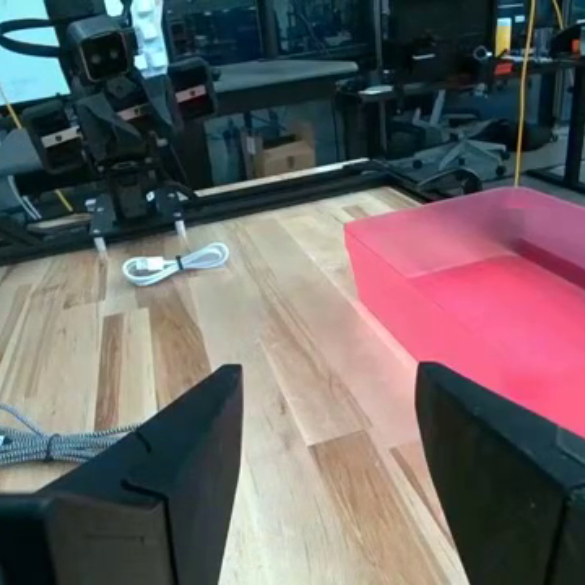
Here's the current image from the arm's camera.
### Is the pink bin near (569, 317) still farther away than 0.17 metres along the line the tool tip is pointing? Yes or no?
yes

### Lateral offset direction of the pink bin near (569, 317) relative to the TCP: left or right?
right

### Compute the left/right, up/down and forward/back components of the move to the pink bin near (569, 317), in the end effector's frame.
right 0.215 metres; down 0.108 metres; forward 0.289 metres

